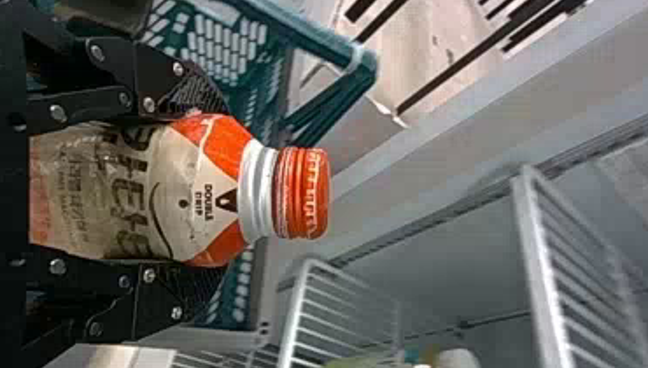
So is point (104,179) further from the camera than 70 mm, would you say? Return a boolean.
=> True
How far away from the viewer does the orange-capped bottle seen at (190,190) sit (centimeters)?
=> 13.3 cm
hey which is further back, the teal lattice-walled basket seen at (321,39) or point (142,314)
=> The teal lattice-walled basket seen at (321,39)
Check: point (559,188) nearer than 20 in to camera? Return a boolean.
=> True
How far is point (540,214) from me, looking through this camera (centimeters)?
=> 28.6 cm
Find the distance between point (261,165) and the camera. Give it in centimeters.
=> 14.0 cm
